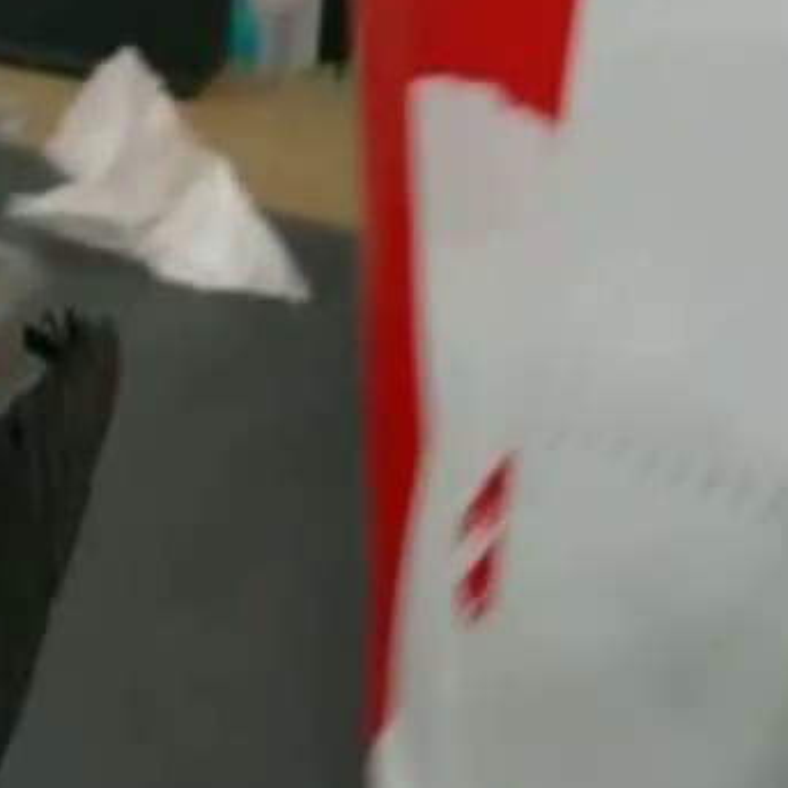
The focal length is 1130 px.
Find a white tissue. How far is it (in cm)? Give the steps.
Location: (145, 194)
Endpoints: (58, 124), (294, 266)
Span in the image = sqrt((294 - 58)^2 + (266 - 124)^2) = 275 px
Physical span ≈ 11.2 cm
Depth = focal length * physical span / span in the image = 1130 * 11.2 / 275 = 46.0 cm
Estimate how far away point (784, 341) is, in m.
0.169
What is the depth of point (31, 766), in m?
0.245
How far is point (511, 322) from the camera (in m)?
0.182
